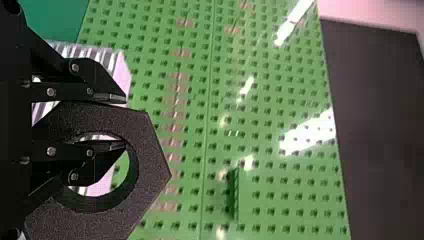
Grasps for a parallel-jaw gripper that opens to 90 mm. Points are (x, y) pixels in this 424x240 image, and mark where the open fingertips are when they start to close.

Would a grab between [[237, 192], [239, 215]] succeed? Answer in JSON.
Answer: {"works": false, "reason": "too_narrow"}

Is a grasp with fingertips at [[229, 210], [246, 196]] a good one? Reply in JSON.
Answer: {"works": true}

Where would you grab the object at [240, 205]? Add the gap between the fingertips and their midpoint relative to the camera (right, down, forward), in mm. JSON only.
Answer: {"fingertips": [[231, 194], [245, 194]], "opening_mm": 44, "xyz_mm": [75, 214, 637]}

